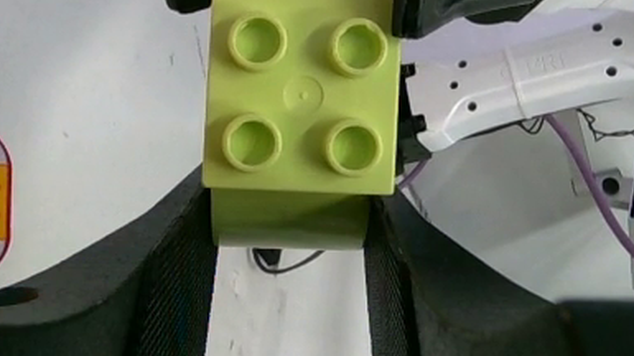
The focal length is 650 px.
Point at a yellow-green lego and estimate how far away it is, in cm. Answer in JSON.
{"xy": [303, 88], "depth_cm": 10.7}
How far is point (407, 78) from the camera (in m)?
0.52
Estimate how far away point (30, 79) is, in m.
0.35
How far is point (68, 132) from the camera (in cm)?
36.7
